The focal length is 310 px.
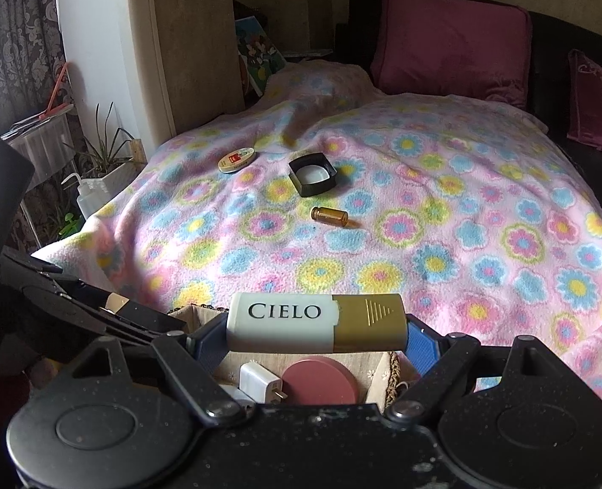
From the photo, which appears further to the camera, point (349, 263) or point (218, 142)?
point (218, 142)

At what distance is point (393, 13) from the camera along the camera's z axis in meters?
0.96

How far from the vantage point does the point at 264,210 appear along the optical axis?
1.483ft

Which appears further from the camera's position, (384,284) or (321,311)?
(384,284)

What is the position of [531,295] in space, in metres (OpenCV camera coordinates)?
(0.249, 0.056, 0.275)

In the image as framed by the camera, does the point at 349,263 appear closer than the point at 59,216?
Yes

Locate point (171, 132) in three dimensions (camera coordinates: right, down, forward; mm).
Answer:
(-308, -261, 672)

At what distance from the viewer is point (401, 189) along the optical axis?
1.494 feet

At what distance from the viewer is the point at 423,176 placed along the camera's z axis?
0.47 meters

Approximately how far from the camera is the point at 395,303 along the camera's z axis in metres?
0.12

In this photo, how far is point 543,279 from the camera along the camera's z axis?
0.29m

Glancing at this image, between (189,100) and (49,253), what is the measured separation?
0.59 metres

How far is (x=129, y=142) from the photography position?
679 mm

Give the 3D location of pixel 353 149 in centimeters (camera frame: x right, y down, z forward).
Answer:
(9.1, -16.5, 53.1)

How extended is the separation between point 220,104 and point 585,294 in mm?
915

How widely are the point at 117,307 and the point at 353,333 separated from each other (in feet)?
0.60

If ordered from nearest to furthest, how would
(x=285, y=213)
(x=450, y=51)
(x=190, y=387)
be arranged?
(x=190, y=387) → (x=285, y=213) → (x=450, y=51)

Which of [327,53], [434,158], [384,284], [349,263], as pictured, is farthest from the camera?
[327,53]

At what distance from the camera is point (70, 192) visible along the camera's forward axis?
84.7 centimetres

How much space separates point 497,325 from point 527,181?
0.33 m

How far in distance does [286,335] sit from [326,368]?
0.503ft

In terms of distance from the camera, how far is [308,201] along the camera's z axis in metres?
0.47

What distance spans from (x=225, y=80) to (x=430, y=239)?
0.74 m
